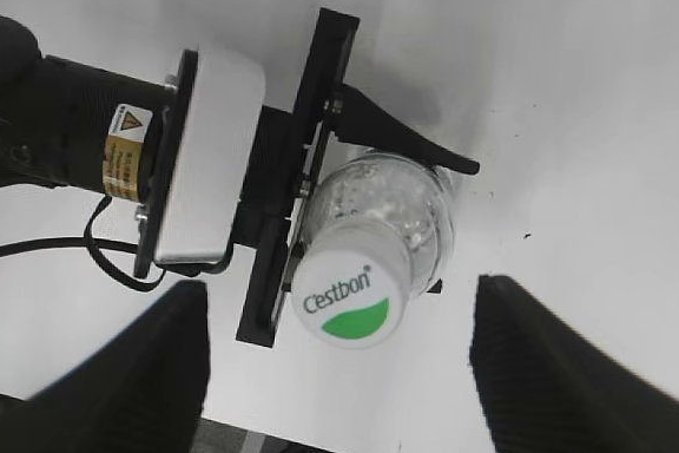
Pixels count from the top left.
Measured from the camera, the bottle near (377, 225) is 16cm away.
The span of the white cap near (351, 280) from edge to edge is 3cm.
The distance between the lens and the white cap near (351, 280) is 15cm.
The straight-line distance between the white cap near (351, 280) and the bottle near (377, 225) is 2cm.
